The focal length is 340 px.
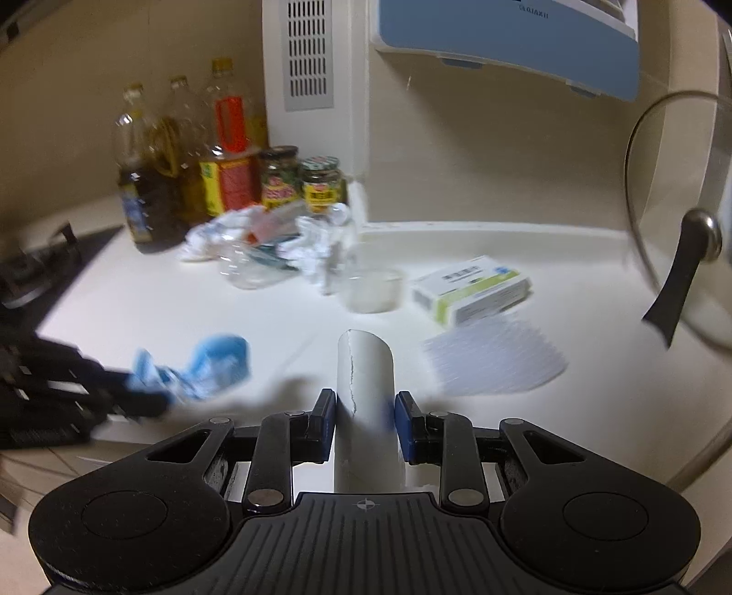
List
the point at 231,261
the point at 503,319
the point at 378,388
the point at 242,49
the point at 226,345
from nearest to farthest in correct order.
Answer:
1. the point at 378,388
2. the point at 226,345
3. the point at 503,319
4. the point at 231,261
5. the point at 242,49

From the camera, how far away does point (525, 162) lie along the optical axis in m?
0.358

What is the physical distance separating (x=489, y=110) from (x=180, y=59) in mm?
597

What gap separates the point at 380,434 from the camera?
0.119 metres

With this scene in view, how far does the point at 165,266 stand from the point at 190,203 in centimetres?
13.6

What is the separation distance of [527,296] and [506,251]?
0.075 metres

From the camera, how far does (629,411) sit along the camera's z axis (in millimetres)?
241

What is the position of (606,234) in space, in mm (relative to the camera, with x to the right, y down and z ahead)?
(381, -124, 422)

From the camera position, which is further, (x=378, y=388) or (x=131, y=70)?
(x=131, y=70)

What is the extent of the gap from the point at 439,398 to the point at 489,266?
190mm

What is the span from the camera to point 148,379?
181 millimetres

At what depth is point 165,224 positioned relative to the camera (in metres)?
0.469

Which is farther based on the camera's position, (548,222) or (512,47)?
(548,222)

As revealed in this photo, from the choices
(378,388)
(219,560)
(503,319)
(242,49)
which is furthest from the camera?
(242,49)

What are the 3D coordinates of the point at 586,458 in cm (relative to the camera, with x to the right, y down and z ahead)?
(5.1, 3.3, 6.1)

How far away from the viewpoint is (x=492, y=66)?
0.282 m

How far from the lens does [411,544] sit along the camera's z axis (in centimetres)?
4.5

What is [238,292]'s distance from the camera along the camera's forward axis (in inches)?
15.37

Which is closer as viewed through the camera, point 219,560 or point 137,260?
point 219,560

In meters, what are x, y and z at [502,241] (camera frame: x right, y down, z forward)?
(0.181, -0.093, 0.411)

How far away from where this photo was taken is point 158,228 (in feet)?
1.516

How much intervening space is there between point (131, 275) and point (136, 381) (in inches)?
13.72

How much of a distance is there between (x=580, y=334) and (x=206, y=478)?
1.267 ft
